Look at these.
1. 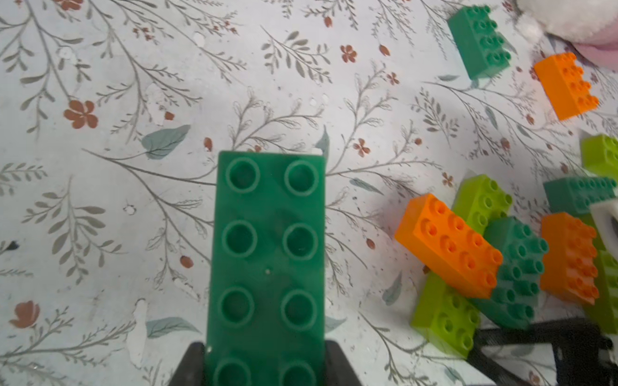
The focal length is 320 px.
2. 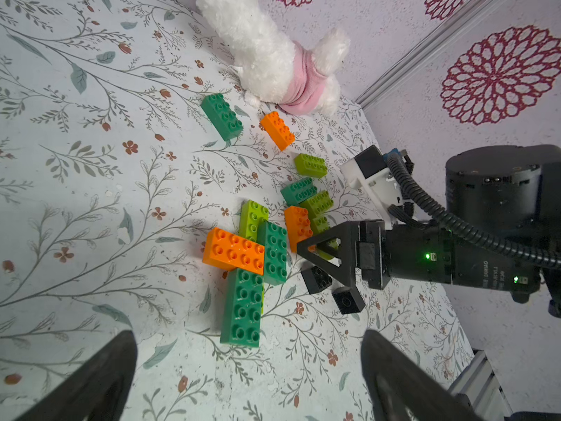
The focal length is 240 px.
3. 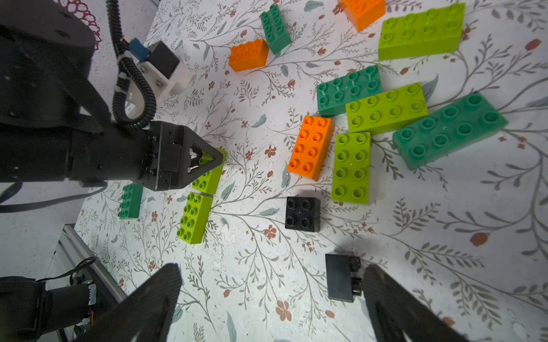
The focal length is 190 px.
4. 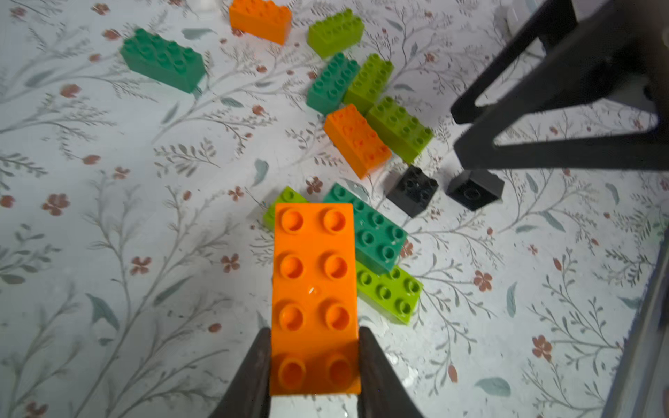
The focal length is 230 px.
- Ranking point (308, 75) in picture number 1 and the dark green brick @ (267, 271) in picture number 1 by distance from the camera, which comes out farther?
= point (308, 75) in picture number 1
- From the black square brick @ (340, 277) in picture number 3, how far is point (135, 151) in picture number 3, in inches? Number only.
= 8.3
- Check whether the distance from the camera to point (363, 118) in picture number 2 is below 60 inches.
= Yes.
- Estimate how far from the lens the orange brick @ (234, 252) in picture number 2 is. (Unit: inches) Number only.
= 9.3
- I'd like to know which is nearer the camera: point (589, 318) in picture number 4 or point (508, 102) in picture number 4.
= point (508, 102) in picture number 4
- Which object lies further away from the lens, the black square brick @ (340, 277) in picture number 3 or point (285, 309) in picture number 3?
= point (285, 309) in picture number 3
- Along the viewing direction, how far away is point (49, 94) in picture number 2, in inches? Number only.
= 8.3
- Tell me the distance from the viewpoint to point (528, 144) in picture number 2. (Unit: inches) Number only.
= 23.9
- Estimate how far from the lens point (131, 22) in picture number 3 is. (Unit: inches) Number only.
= 24.4
